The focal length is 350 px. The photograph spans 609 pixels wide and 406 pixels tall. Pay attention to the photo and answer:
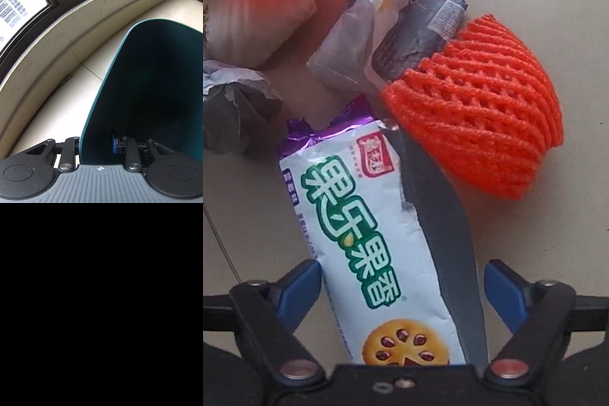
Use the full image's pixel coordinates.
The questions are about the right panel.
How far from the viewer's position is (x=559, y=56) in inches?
10.18

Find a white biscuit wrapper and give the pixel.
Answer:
(376,240)

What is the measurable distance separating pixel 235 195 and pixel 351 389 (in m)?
0.183

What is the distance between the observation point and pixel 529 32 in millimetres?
258

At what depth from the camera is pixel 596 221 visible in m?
0.251

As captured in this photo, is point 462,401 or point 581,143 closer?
point 462,401

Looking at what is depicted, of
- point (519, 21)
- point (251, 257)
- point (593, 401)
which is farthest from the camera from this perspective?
point (519, 21)

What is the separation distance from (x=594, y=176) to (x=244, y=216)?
0.252 meters

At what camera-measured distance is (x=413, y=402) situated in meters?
0.051

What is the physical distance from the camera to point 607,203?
9.97 inches

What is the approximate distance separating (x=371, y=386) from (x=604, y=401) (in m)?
0.039

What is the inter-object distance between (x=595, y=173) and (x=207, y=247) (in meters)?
0.283

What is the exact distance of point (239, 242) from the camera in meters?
0.204

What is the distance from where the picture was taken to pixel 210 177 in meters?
0.204

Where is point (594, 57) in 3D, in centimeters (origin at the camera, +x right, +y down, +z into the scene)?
(16.5, -12.3, 26.3)

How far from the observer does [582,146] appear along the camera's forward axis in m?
0.255

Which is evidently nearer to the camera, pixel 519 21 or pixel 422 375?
pixel 422 375

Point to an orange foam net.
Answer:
(476, 125)

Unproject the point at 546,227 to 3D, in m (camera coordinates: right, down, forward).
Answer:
(0.100, 0.019, 0.244)
